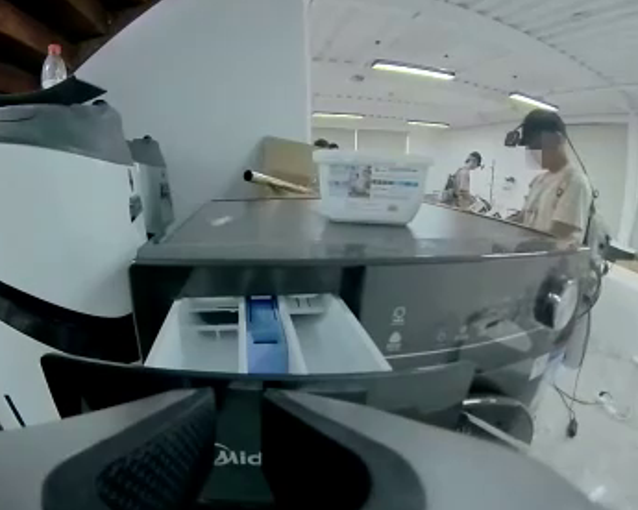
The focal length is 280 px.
Is there a washing machine in view? (yes/no)
Answer: yes
How much distance separates the camera from the spot at [213, 174]? Roughly is fine.
Answer: 1.5 metres
